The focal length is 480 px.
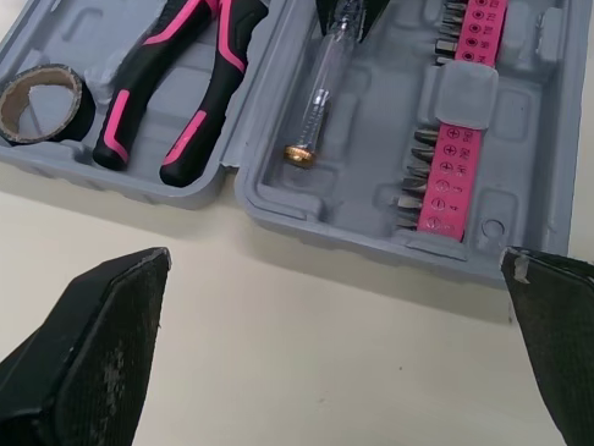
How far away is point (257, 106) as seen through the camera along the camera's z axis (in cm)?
19.4

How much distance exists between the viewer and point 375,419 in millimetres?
163

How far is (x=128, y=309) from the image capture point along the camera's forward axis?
7.6cm

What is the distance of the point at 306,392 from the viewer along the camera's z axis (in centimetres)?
16.7

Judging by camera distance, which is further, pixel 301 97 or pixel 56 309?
pixel 301 97

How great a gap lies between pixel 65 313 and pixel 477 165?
0.17 meters

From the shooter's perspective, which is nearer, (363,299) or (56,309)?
(56,309)

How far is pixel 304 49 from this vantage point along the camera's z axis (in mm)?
204

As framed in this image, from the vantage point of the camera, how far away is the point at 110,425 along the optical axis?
0.223 ft

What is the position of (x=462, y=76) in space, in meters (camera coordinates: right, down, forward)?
(0.067, -0.059, 0.193)

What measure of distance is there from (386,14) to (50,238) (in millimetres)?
174

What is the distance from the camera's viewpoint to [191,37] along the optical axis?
21.8 centimetres

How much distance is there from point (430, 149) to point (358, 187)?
32 millimetres

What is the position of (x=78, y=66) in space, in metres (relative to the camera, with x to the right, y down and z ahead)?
(-0.100, -0.072, 0.219)

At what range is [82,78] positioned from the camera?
21.5 centimetres

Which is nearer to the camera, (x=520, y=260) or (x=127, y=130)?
(x=520, y=260)

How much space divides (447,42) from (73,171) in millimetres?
165

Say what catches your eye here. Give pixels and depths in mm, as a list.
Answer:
- tape roll (39, 104): 211 mm
- grey tool case (367, 183): 187 mm
